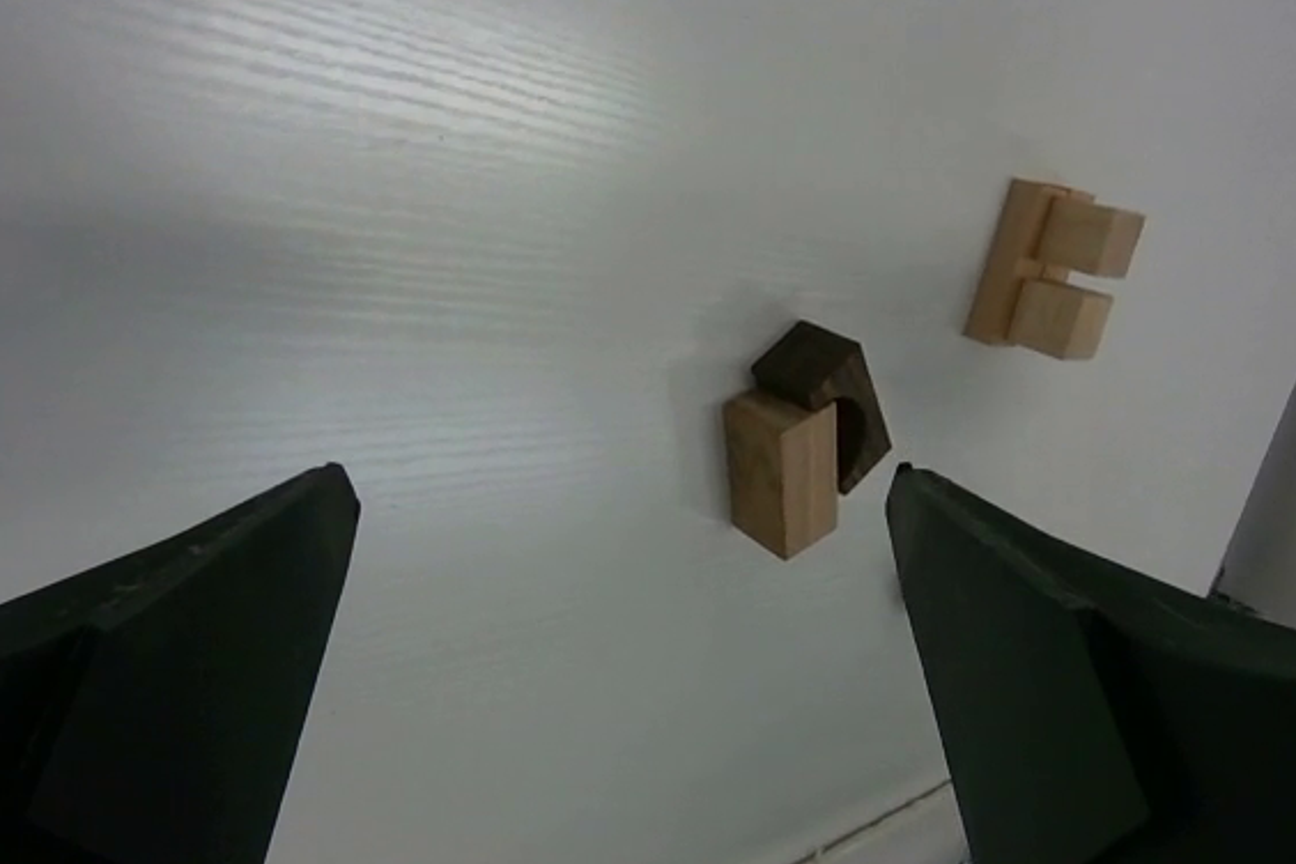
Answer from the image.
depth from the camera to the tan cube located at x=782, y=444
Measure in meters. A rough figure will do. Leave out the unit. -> 0.32
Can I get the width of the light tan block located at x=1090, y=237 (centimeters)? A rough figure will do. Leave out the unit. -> 4
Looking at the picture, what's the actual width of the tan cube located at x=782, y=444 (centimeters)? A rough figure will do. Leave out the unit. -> 4
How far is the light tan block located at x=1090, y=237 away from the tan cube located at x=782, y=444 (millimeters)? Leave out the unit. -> 182
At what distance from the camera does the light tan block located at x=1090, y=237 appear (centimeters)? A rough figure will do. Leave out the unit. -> 39
